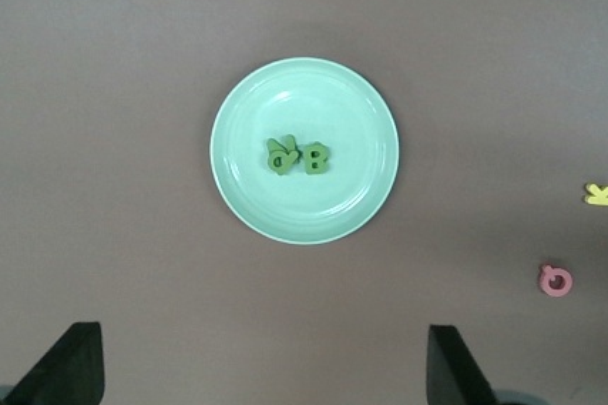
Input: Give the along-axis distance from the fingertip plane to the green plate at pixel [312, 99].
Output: 0.442 meters.
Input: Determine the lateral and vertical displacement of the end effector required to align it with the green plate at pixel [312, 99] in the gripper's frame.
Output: Right by 0.024 meters, then up by 0.076 meters.
